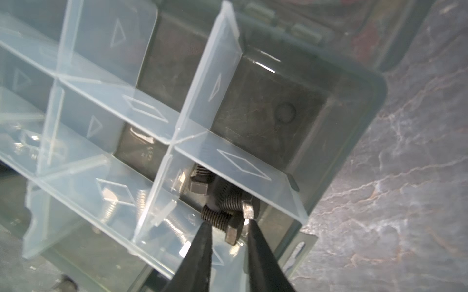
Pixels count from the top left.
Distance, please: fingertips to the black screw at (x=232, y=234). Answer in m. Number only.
0.03

